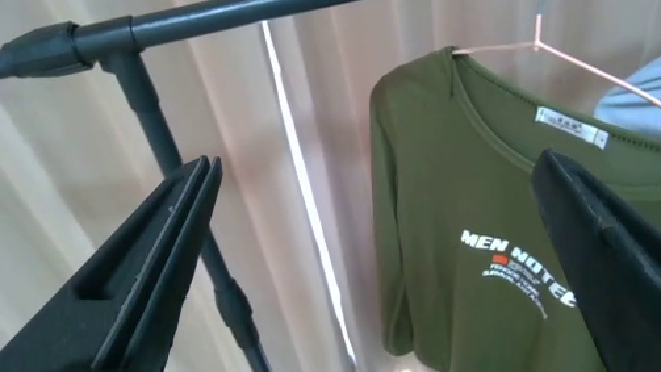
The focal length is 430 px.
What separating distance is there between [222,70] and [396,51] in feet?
0.781

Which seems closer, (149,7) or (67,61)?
(67,61)

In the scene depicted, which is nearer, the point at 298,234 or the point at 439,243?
the point at 439,243

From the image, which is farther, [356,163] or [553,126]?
[356,163]

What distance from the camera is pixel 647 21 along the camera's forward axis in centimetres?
64.0

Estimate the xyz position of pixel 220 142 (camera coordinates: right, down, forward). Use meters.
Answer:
(-0.163, -0.064, 0.636)

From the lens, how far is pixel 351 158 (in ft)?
2.207

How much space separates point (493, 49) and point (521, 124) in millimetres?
350

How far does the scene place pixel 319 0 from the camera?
1.126ft

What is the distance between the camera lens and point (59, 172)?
0.633 metres

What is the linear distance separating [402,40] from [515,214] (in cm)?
33.3

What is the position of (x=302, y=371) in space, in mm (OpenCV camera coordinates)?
(-63, 424, 974)

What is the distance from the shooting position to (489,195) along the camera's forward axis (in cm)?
35.2

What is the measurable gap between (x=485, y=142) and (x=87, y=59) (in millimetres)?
315

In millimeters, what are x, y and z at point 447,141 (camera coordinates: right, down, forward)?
(96, -37, 351)

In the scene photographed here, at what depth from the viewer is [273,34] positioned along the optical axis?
55.3cm

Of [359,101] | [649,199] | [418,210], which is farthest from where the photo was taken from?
[359,101]

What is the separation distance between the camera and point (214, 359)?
0.910 m

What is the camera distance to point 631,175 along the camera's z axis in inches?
11.25

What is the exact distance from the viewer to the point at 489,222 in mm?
367

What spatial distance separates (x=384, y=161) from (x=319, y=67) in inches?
9.14

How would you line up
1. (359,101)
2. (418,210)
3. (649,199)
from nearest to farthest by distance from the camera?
(649,199) → (418,210) → (359,101)

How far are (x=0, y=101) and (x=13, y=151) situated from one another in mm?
73
